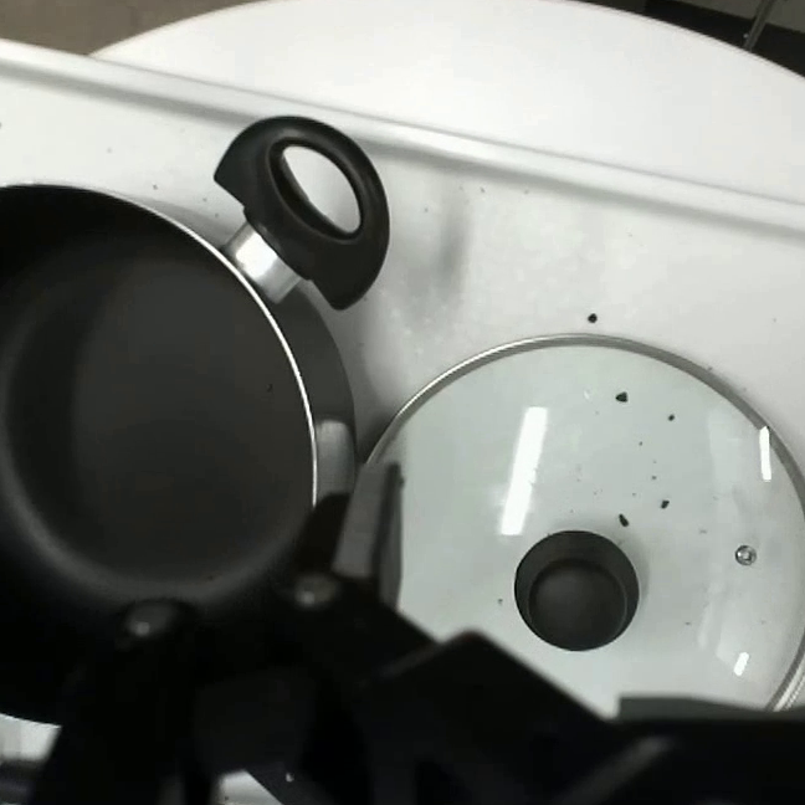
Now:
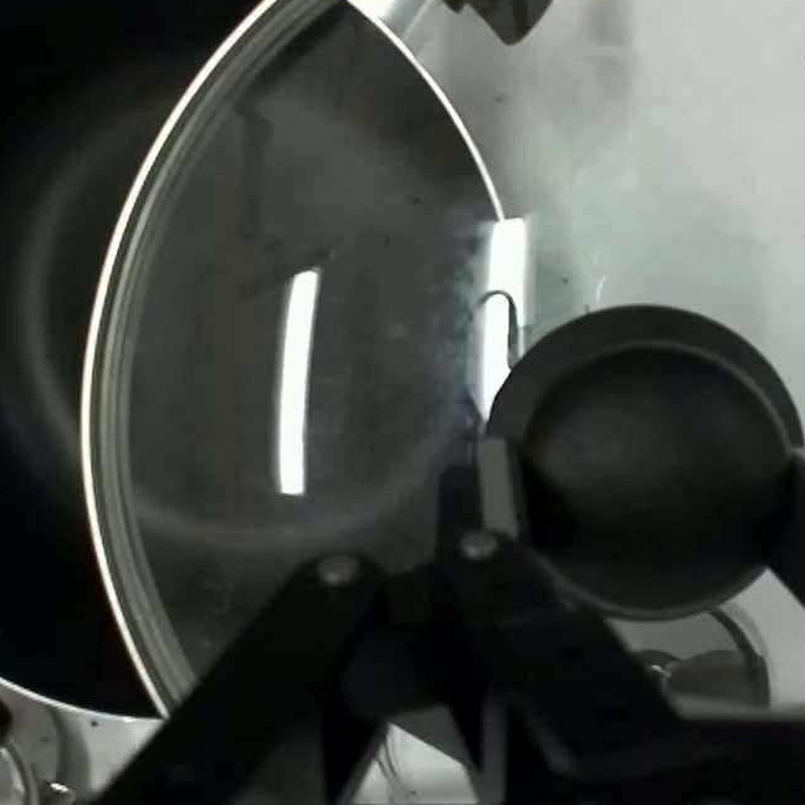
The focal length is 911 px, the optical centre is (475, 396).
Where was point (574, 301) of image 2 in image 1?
[400, 454]
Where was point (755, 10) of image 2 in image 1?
[554, 273]
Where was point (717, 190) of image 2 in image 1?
[512, 393]
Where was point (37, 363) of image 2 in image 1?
out of view
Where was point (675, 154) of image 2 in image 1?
[485, 362]
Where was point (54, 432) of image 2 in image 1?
out of view
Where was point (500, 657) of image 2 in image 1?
on the gripper
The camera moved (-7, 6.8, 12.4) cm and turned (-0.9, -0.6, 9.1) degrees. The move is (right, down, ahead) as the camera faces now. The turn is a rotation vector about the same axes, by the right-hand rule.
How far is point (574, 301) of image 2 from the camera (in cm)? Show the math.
Match in image 1: (400, 454)
Lens distortion: small
Without the rotation = (400, 454) rotated by (0.9, 0.6, -9.1) degrees = (419, 450)
Parallax in x = 419 − 574 = -155 px
Pixels from centre = 419 − 475 = -56 px
Depth = (focal length × move right − pixels from centre × move ahead) / parallax = (911 × (-7) − (-56) × 12.4) / (-155) = (-6377 − (-694.4)) / (-155) = -5682.6 / (-155) = 36.7 cm
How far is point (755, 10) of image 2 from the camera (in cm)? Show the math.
Match in image 1: (554, 273)
Lens distortion: small
Without the rotation = (554, 273) rotated by (0.9, 0.6, -9.1) degrees = (542, 247)
Parallax in y = 247 − 10 = 237 px
Pixels from centre = 247 − 396 = -149 px
Depth = (focal length × move down − pixels from centre × move ahead) / parallax = (911 × 6.8 − (-149) × 12.4) / 237 = (6194.8 − (-1847.6)) / 237 = 8042.4 / 237 = 33.9 cm
